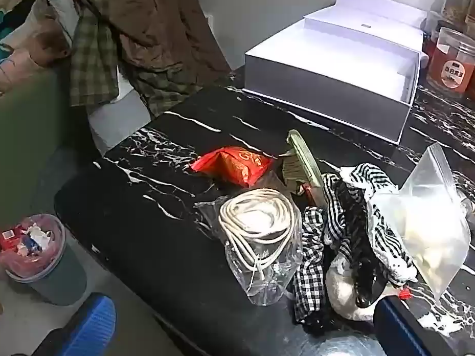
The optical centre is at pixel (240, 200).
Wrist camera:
Suppose the camera sits at the origin with axes x right, y down, z forward. Where, in m, is the red snack packet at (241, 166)? (-0.001, -0.034, 0.284)
